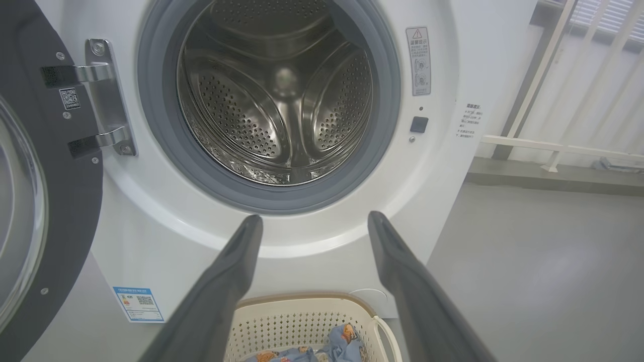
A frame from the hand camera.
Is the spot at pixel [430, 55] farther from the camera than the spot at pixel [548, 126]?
no
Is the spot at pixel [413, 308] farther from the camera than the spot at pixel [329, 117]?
no
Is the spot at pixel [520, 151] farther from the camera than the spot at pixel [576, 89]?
yes
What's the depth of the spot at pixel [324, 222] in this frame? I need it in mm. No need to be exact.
I'd estimate 419 mm.
